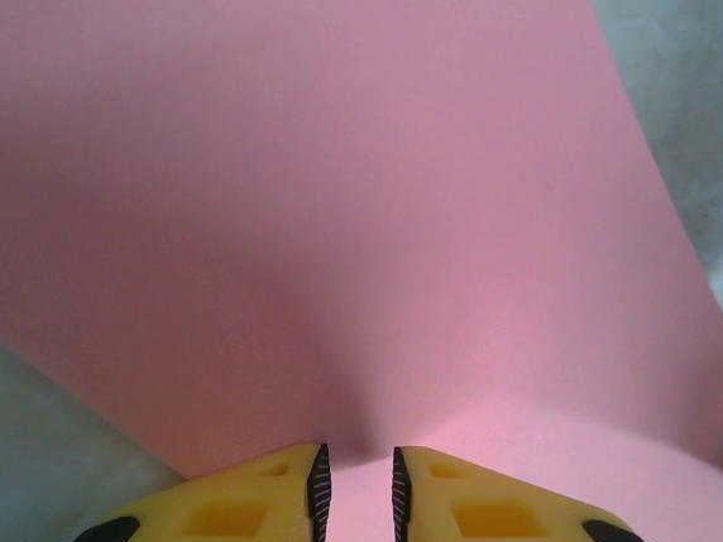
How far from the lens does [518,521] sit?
7.0 centimetres

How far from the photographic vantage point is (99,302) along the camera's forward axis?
0.063m

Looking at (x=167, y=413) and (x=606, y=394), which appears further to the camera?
(x=606, y=394)

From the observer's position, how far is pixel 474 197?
96 mm

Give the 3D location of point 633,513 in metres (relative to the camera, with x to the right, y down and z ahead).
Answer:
(0.114, 0.101, 0.203)

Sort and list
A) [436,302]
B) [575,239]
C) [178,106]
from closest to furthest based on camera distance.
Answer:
1. [178,106]
2. [436,302]
3. [575,239]

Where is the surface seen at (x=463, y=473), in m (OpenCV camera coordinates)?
(0.016, 0.032, 0.077)

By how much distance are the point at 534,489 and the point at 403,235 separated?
45 mm

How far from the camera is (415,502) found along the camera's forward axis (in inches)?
2.70

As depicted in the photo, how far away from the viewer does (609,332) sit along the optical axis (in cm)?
14.3

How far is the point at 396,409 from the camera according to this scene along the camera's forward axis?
0.328 feet

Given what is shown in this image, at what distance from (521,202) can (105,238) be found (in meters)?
0.079

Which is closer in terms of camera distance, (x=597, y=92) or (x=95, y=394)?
(x=95, y=394)

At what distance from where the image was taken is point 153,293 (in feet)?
0.219

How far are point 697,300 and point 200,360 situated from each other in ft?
0.576

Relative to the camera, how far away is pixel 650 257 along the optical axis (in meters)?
0.145

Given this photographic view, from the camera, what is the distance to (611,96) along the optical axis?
113 mm

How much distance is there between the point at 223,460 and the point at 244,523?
0.013m

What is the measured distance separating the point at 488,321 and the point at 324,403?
0.042m

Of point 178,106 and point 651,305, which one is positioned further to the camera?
point 651,305

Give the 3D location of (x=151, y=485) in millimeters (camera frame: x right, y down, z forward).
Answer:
(-32, 33, 74)

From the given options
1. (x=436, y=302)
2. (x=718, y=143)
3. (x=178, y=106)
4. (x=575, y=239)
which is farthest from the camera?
(x=718, y=143)

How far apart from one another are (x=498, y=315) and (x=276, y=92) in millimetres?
68
